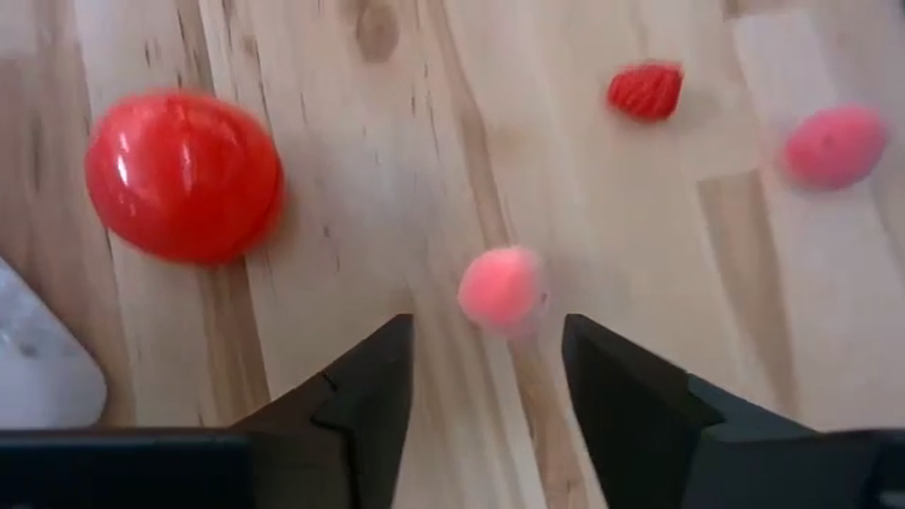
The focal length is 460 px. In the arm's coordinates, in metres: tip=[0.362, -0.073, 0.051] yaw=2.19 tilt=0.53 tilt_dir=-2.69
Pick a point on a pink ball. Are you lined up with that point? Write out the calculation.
Pink ball: at (837, 142)
Going straight down, the gripper lands at: (466, 339)
Gap right in the image ≈ 0.145 m
Gap up in the image ≈ 0.076 m
Image right, in the arm's axes = (cos(yaw), sin(yaw)) = (cos(2.19), sin(2.19)) = (-0.580, 0.814)
Image up, in the arm's axes = (-sin(yaw), cos(yaw)) = (-0.814, -0.580)
Move = gap right · image right + gap up · image up = 0.145 · (-0.580, 0.814) + 0.076 · (-0.814, -0.580) = (-0.146, 0.074) m
Goal = tip + move = (0.362, -0.073) + (-0.146, 0.074) = (0.216, 0.001) m
Distance to move = √((-0.146)² + 0.074²) = 0.164 m
Lined up (within 0.02 m)? 0.164 ≥ 0.02, so no
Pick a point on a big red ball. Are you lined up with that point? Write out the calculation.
Big red ball: at (184, 171)
Going straight down, the gripper lands at: (466, 339)
Gap right in the image ≈ -0.086 m
Gap up in the image ≈ 0.047 m
Image right, in the arm's axes = (cos(yaw), sin(yaw)) = (cos(2.19), sin(2.19)) = (-0.580, 0.814)
Image up, in the arm's axes = (-sin(yaw), cos(yaw)) = (-0.814, -0.580)
Move = gap right · image right + gap up · image up = -0.086 · (-0.580, 0.814) + 0.047 · (-0.814, -0.580) = (0.012, -0.097) m
Goal = tip + move = (0.362, -0.073) + (0.012, -0.097) = (0.374, -0.170) m
Distance to move = √(0.012² + (-0.097)²) = 0.098 m
Lined up (within 0.02 m)? 0.098 ≥ 0.02, so no
